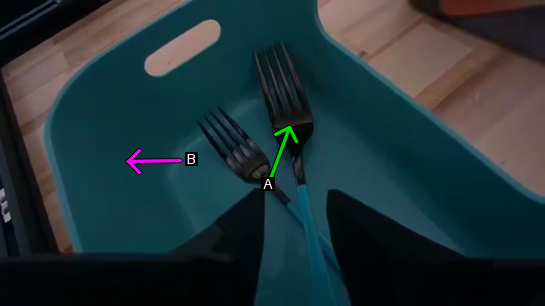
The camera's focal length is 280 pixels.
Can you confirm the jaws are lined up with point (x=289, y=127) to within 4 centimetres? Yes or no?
yes

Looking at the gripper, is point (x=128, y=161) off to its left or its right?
left

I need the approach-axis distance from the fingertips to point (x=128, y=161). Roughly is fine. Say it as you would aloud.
five centimetres

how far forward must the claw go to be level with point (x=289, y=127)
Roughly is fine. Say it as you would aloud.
six centimetres

